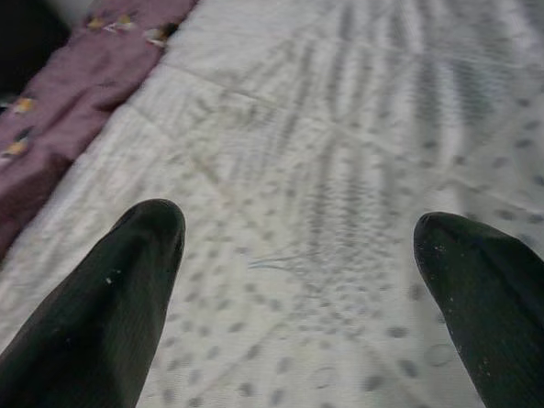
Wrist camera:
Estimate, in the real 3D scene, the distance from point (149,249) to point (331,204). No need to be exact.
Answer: about 17 cm
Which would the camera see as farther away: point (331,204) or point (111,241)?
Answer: point (331,204)
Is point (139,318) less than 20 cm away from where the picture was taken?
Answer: yep
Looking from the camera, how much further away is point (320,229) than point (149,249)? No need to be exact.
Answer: about 15 cm
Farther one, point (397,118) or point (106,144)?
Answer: point (106,144)
